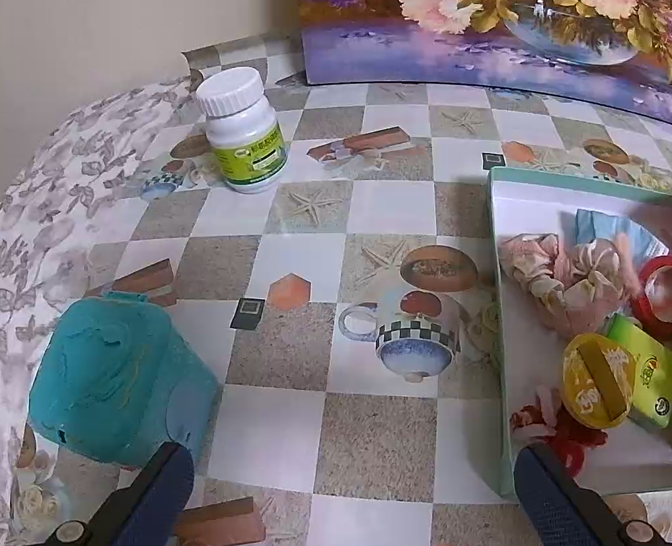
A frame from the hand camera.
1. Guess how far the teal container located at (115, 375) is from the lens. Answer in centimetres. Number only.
16.1
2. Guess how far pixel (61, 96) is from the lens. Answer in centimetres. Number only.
59.2
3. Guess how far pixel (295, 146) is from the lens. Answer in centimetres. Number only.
38.3
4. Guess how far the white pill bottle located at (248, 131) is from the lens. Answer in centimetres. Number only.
29.5
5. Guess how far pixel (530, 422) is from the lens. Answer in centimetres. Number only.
18.5
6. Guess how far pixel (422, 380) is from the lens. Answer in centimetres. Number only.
23.1
